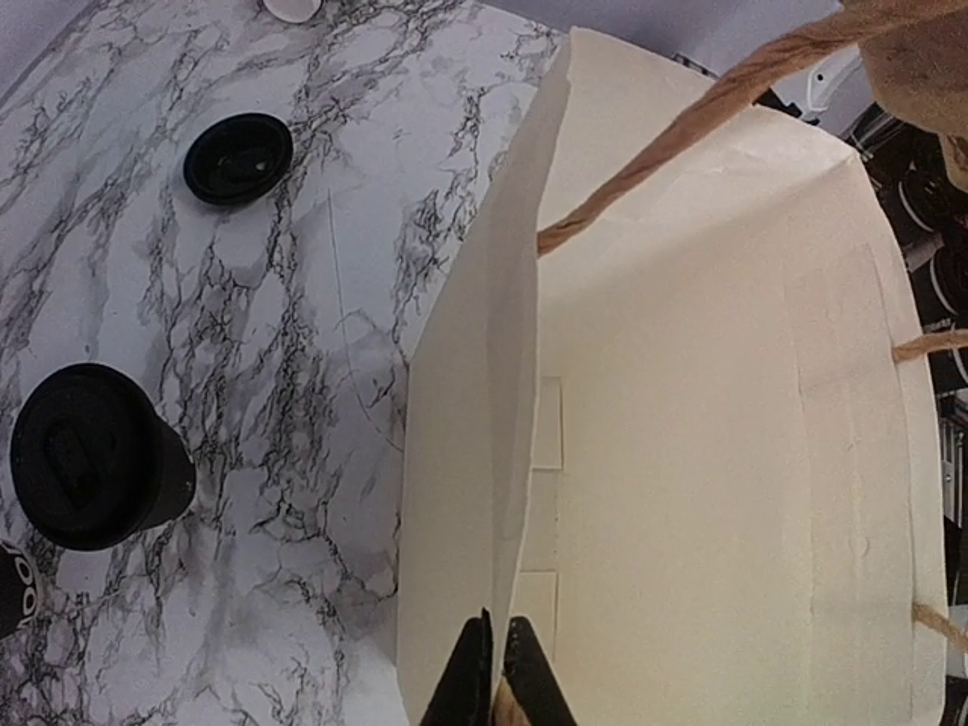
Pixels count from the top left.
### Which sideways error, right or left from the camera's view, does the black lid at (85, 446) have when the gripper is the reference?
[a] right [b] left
b

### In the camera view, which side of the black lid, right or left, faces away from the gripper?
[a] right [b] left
b

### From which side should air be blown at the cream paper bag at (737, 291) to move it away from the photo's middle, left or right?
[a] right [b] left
b

